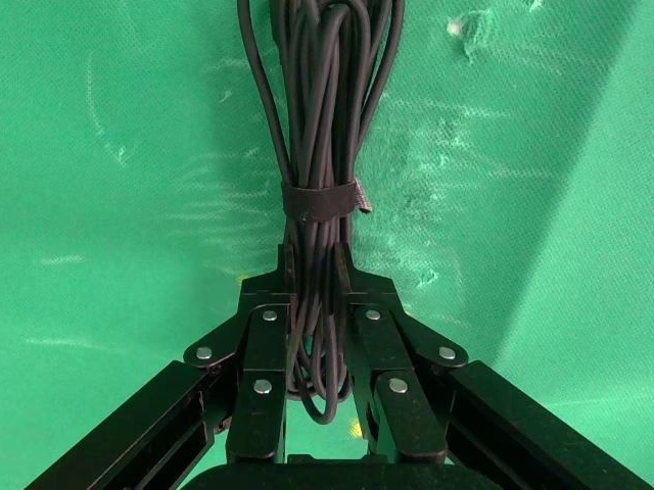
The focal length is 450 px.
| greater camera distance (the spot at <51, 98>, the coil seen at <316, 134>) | spot at <51, 98> |
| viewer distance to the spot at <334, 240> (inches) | 6 |
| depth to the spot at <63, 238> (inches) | 7 |
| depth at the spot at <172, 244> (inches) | 7 |
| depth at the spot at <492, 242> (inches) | 7 |
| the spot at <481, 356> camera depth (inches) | 8 |
